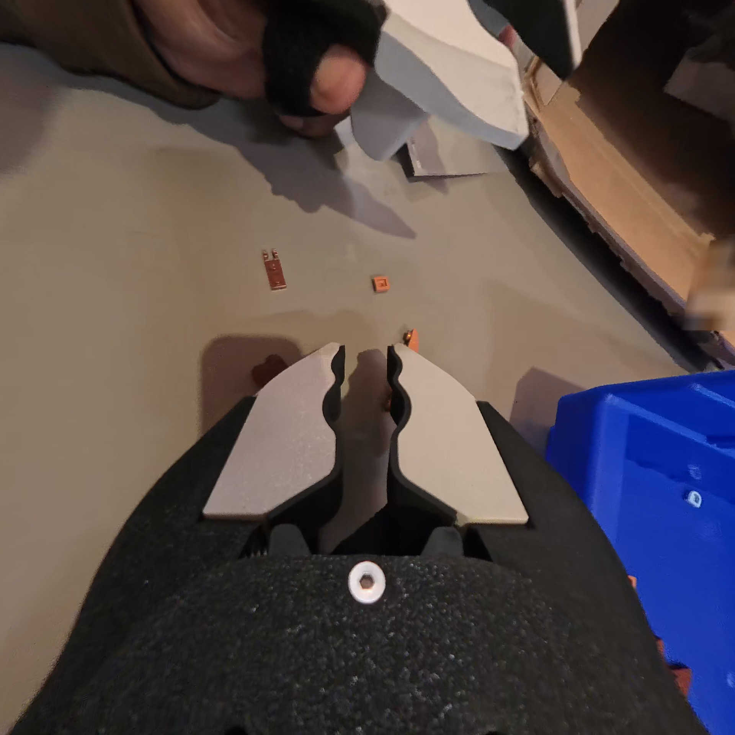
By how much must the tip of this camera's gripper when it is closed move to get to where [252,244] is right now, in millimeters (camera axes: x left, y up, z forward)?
(63, 59, 25)

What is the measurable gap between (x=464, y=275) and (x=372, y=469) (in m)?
0.13

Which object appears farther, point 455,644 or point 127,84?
point 127,84

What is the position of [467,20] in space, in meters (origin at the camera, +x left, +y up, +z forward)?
(-0.029, 0.102, 0.090)

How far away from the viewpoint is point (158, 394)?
0.14m

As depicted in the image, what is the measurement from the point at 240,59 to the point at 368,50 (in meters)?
0.09

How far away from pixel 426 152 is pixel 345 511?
8.71 inches

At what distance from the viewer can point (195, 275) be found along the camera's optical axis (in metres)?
0.16

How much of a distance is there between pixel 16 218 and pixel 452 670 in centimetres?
23.8

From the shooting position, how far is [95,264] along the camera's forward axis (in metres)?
0.15

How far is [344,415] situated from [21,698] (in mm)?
157

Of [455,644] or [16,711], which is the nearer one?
[455,644]

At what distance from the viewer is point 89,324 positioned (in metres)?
0.14

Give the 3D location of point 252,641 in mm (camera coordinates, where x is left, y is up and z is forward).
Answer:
(16, -38, 43)

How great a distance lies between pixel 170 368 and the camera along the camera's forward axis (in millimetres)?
148

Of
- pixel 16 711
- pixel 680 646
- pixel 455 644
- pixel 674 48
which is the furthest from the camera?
pixel 674 48

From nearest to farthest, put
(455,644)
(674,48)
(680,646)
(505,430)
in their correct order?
(455,644), (505,430), (680,646), (674,48)

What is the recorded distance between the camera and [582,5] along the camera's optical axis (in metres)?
0.19

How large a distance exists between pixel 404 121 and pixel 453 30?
0.03m

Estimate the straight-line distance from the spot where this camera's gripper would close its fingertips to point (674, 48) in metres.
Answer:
0.43

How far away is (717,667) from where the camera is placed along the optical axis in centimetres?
16.7

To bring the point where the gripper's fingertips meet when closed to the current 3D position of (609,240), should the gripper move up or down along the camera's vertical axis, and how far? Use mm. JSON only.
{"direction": "up", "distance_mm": 72}

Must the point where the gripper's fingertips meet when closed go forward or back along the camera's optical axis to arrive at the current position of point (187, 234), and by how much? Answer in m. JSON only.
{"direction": "forward", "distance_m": 0.019}

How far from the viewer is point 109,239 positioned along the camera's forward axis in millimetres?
155

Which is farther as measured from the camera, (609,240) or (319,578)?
(609,240)

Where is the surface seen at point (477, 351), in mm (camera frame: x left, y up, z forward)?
(-65, 9, 183)

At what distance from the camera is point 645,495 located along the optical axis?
18.1cm
